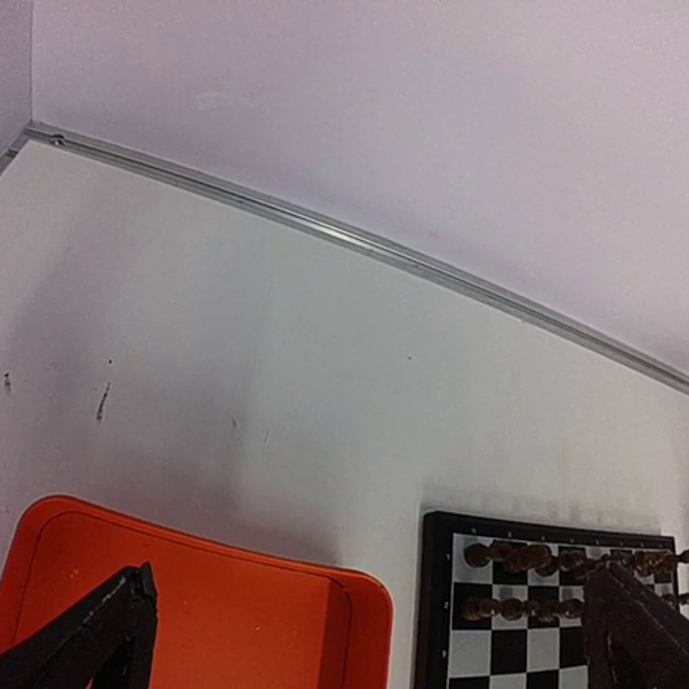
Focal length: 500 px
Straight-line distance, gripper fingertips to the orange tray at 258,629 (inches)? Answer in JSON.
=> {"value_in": 7.6}
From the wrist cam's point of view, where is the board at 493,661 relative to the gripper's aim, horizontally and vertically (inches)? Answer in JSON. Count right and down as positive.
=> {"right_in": 3.2, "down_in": 8.5}
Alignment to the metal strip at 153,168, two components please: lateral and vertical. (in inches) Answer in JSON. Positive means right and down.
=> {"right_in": -7.3, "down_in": -2.4}
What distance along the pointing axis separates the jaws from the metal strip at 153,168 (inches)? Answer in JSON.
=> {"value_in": 13.7}
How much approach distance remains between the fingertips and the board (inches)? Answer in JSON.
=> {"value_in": 3.9}
